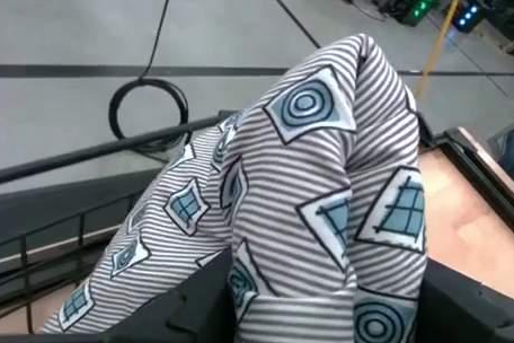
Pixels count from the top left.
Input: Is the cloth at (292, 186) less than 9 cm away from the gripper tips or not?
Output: yes
